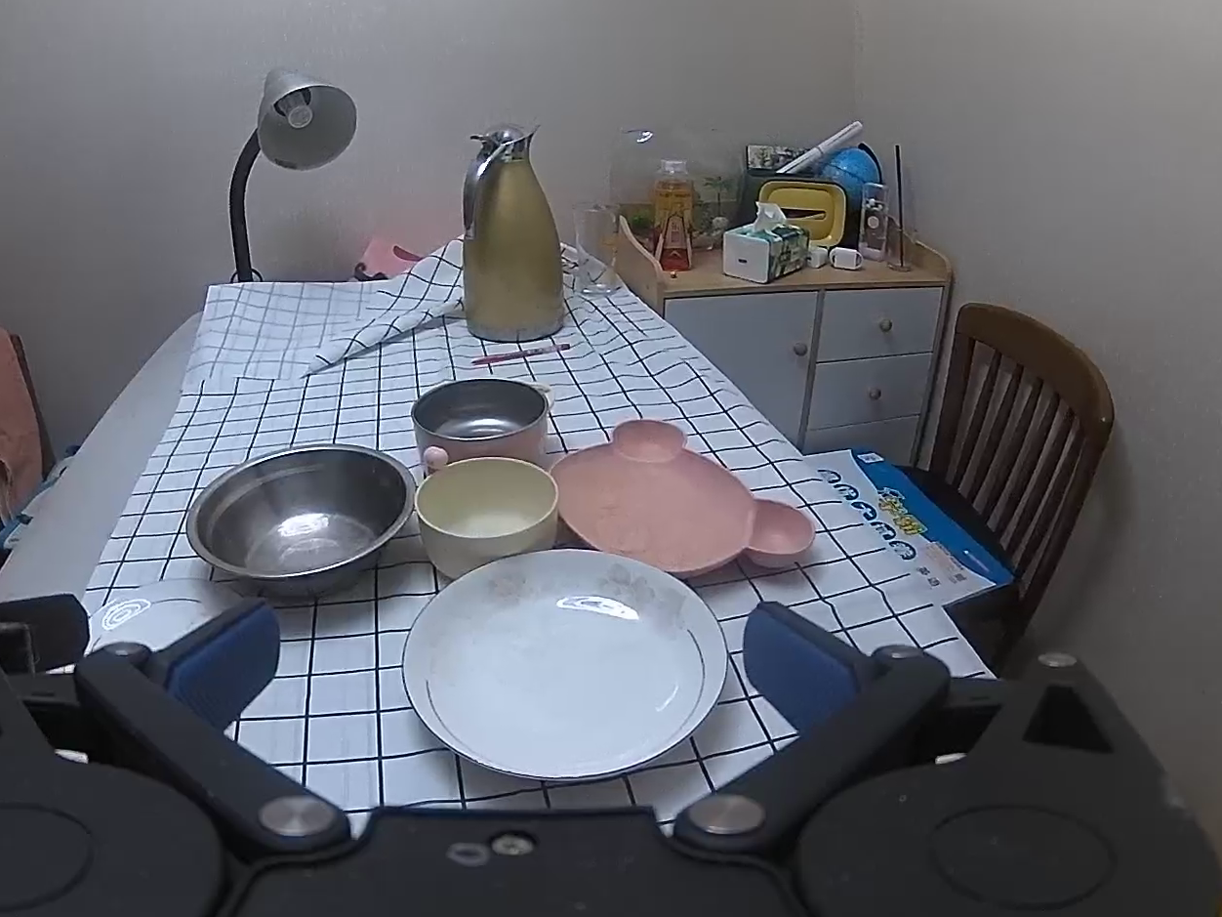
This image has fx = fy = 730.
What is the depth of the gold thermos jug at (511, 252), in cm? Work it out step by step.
True size ≈ 28.7 cm
Opposite edges: (504, 126), (516, 340)
Apparent size = sqrt((516 - 504)^2 + (340 - 126)^2) = 214 px
Depth = focal length * true size / apparent size = 730 * 28.7 / 214 = 97.9 cm
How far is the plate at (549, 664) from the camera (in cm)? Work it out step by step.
True size ≈ 19.9 cm
Opposite edges: (402, 665), (725, 665)
Apparent size = 725 - 402 = 323 px
Depth = focal length * true size / apparent size = 730 * 19.9 / 323 = 45.0 cm
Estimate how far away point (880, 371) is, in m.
1.21
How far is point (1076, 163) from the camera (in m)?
0.79
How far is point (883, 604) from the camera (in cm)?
48.4
